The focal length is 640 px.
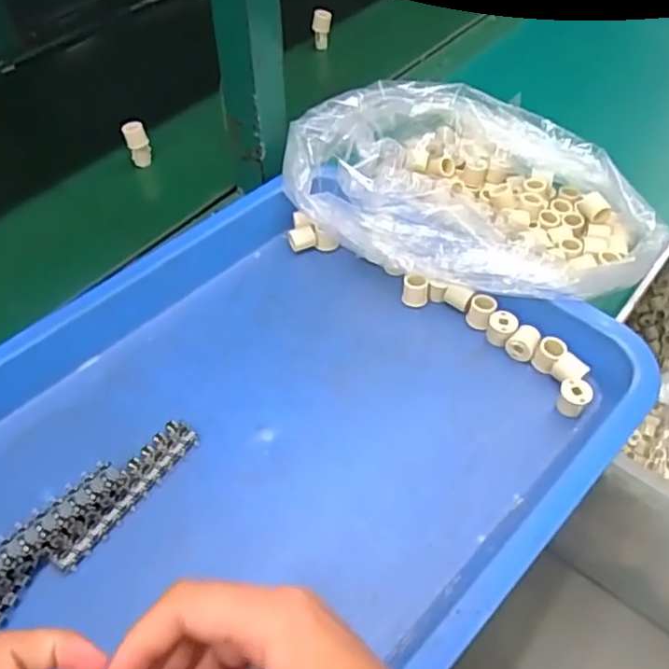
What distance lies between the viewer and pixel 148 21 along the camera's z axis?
2.981 ft

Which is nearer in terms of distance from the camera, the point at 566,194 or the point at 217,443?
the point at 217,443

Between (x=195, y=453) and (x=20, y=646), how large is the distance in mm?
176

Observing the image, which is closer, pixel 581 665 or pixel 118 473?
pixel 118 473

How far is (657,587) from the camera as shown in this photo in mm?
1003

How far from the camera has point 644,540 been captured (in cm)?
94.9

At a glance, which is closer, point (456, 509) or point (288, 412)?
point (456, 509)

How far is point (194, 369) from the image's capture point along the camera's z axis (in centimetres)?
45.6

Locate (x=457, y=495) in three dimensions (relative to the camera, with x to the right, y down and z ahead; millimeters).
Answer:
(77, 101, 401)

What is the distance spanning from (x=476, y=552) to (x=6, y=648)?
0.810ft

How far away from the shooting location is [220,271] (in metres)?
0.53

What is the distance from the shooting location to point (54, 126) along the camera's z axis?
87.2 centimetres

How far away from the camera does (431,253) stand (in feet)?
1.57

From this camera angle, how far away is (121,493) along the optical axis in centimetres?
39.1

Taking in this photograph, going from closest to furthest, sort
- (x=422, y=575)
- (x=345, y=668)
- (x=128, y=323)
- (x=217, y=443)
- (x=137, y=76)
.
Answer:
(x=345, y=668), (x=422, y=575), (x=217, y=443), (x=128, y=323), (x=137, y=76)

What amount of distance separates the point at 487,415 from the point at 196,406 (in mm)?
199

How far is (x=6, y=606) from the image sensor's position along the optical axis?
1.170 feet

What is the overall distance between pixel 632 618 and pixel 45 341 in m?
1.01

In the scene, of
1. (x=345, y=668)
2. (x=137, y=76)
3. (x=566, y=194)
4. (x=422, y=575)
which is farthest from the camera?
(x=137, y=76)

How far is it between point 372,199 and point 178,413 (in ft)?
0.70

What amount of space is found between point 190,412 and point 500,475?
0.21 meters

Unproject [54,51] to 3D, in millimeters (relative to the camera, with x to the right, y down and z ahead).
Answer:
(-364, -367, 830)

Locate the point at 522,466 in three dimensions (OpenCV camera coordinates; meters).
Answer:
(0.122, 0.085, 0.413)
